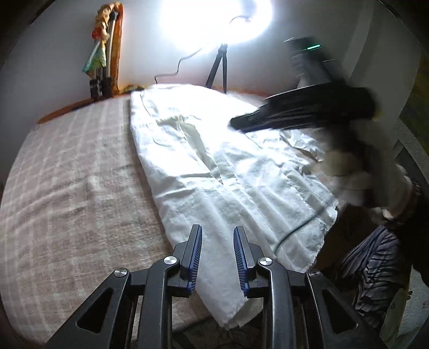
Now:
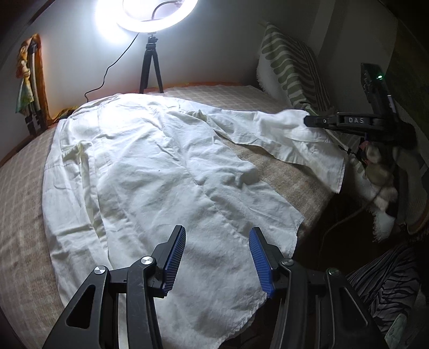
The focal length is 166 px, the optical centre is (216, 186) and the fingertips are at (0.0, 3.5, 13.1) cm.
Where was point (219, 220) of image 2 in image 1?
[294, 191]
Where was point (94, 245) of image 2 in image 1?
[220, 188]
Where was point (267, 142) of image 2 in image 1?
[313, 149]
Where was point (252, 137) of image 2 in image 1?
[304, 143]
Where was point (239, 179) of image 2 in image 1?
[301, 169]
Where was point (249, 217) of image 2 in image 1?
[311, 192]
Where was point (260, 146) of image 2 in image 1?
[309, 151]
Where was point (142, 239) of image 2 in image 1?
[251, 193]
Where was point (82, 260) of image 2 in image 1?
[210, 197]
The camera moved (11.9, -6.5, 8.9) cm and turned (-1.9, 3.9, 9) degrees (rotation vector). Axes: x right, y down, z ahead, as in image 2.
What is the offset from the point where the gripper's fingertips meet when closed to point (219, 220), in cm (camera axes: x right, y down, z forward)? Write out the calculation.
In image 1: (294, 191)
Lens distortion: too large to triangulate
Depth by eye ≈ 20.1 cm
Right of the camera = (x - centre x) × depth / focal length = (219 - 216) × 20.1 / 166 = 0.4 cm
Down from the camera = (y - centre y) × depth / focal length = (220 - 186) × 20.1 / 166 = 4.1 cm
Offset = (right, down, depth) - fingertips = (0.4, 4.1, 20.1) - (0.0, 3.5, 13.1) = (0.4, 0.6, 7.0) cm
Is that point where the fingertips would close? no
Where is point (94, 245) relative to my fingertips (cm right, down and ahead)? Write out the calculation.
In image 1: (220, 188)
Lens distortion: too large to triangulate
Depth by eye ≈ 13.4 cm
Right of the camera ≈ -13.1 cm
Down from the camera ≈ 6.3 cm
Offset = (right, down, depth) - fingertips = (-13.1, 6.3, 13.4) - (0.0, 3.5, 13.1) = (-13.1, 2.8, 0.3) cm
Is that point where the fingertips would close? no
